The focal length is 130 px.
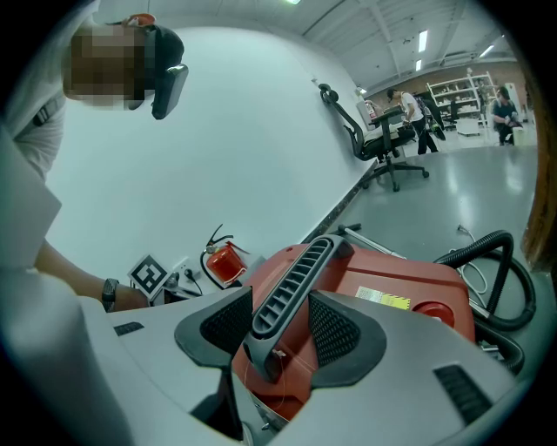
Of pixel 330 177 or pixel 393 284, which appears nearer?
pixel 393 284

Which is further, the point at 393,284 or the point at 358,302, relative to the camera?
the point at 393,284

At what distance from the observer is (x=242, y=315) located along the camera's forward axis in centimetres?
8.4

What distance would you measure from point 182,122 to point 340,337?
859 millimetres

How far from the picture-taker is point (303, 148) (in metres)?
0.865

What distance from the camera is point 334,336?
0.067 metres

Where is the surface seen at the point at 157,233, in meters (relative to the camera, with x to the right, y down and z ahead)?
(-0.522, 0.035, 0.442)

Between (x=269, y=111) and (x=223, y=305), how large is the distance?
1.024 meters

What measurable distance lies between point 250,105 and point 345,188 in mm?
1047

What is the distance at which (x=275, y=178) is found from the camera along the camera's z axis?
0.748 m

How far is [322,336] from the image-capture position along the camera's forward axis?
0.259 feet

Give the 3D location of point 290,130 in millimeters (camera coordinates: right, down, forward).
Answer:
(76, -659, 800)

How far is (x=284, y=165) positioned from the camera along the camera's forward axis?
78.0 centimetres

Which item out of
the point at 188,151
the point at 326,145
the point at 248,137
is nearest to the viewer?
the point at 188,151

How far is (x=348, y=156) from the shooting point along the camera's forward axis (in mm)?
1210

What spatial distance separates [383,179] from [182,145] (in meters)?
1.809

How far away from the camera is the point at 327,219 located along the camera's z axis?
38.95 inches

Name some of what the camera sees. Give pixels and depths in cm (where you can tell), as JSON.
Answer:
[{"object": "red fire extinguisher", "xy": [224, 262], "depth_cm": 48.2}, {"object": "office chair", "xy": [383, 144], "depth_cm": 81.9}, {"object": "black hose", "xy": [500, 280]}, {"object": "red vacuum cleaner", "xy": [392, 292], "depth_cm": 10.1}]
